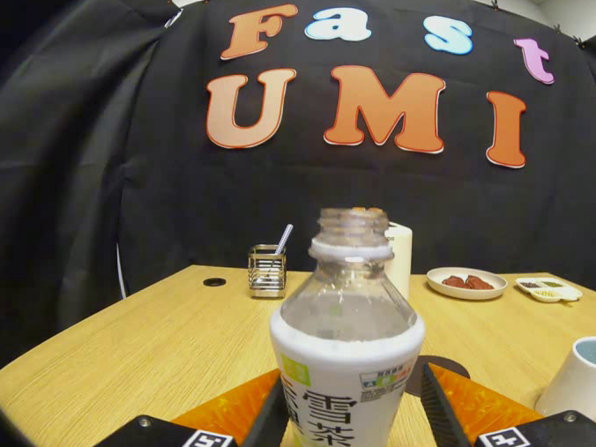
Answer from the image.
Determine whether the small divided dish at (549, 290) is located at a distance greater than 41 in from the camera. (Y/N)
N
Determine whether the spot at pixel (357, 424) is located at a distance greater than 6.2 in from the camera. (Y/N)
N
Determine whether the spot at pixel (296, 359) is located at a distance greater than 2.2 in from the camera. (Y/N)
Y
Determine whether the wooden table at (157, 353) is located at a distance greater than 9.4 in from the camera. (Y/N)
Y
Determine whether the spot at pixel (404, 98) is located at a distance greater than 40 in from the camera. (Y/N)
N
